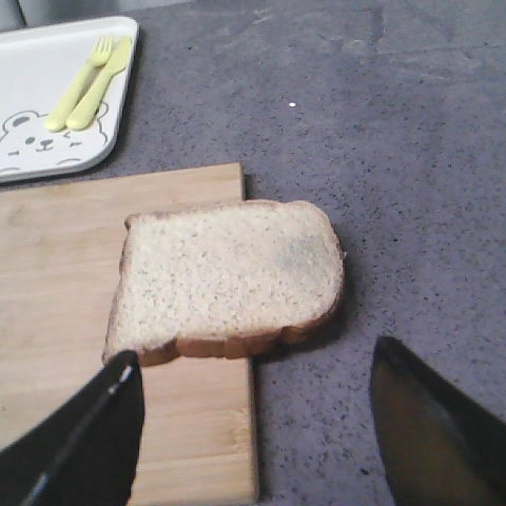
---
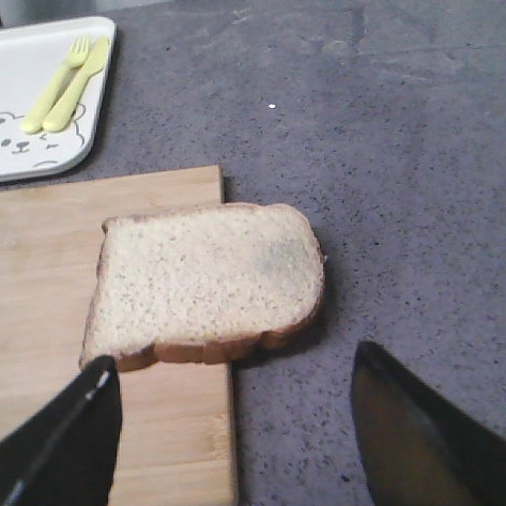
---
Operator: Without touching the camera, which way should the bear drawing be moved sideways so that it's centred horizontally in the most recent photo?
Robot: right
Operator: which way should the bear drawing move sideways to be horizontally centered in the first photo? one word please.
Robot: right
